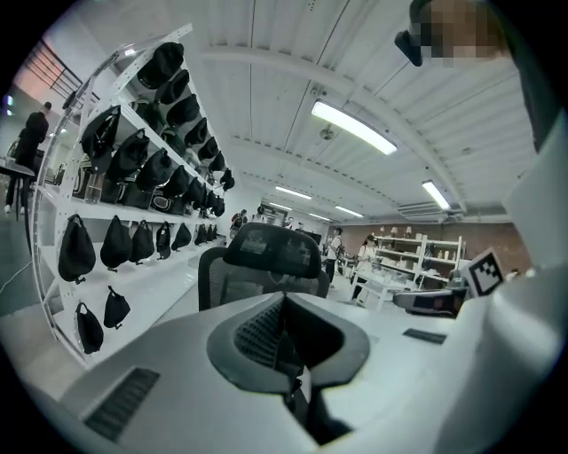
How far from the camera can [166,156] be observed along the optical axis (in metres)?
0.581

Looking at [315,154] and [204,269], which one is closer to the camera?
[204,269]

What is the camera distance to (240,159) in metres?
3.501

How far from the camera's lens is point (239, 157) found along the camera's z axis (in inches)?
134.58

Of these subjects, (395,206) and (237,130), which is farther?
(395,206)

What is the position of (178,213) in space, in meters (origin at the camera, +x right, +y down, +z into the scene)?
(-1.033, -0.151, 1.128)

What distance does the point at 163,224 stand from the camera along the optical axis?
774 millimetres

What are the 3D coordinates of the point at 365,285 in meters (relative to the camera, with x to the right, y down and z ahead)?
(1.540, 1.069, 2.191)

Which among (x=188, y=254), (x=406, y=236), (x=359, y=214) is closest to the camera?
(x=188, y=254)

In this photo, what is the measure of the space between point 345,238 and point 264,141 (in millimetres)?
4848

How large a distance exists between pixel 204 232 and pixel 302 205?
3550 mm

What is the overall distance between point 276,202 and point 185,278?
11.757ft

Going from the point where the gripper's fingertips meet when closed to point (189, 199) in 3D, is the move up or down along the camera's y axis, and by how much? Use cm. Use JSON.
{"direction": "up", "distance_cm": 30.6}

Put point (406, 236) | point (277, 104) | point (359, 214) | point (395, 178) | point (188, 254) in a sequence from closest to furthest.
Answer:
1. point (188, 254)
2. point (277, 104)
3. point (395, 178)
4. point (406, 236)
5. point (359, 214)

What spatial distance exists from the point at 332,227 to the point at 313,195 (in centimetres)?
135.7

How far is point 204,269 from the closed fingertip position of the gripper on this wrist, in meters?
0.459

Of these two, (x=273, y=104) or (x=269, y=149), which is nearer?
(x=273, y=104)

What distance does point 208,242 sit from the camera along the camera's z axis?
6.012 feet

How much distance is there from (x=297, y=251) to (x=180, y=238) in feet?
3.448

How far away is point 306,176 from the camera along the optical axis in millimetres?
3637

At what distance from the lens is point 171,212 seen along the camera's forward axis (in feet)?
3.408

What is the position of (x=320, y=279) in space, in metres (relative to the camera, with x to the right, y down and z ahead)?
(0.162, 0.223, 0.549)

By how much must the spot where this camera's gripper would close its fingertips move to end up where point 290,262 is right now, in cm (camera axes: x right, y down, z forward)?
(2.0, 7.5, 39.1)

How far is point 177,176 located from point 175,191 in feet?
0.339

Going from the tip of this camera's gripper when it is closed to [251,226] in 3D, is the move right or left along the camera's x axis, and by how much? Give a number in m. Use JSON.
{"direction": "left", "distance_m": 0.122}

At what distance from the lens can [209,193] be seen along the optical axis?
1.421 m

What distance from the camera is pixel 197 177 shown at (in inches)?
41.47
